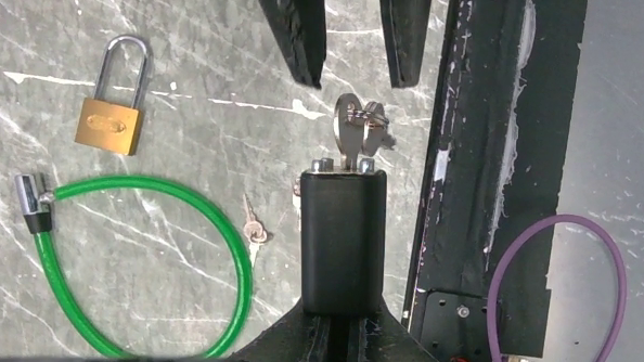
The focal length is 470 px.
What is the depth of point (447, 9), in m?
0.441
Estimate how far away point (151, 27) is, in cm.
45.8
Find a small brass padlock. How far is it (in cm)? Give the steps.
Pixel: (111, 120)
Opposite edges: (104, 148), (130, 34)
Apparent size = √((130 − 104)² + (148 − 34)²) = 117 px
Physical size ≈ 11.7 cm
Distance from the camera = focal length × physical size ÷ apparent size = 470 × 11.7 ÷ 117 = 47.0 cm
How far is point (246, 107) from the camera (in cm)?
45.4
